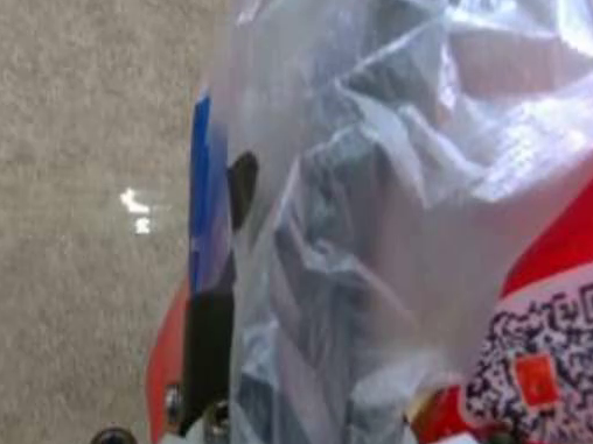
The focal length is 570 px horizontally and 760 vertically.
From where the picture was taken, the point at [410, 27] is about 9 centimeters away.
In the comparison between the point at [321, 379] and the point at [504, 413], the closer to the camera is the point at [321, 379].
The scene depth at the point at [590, 74] is 10 centimeters.
Measured from the camera, the point at [316, 316] is 9 centimeters away.
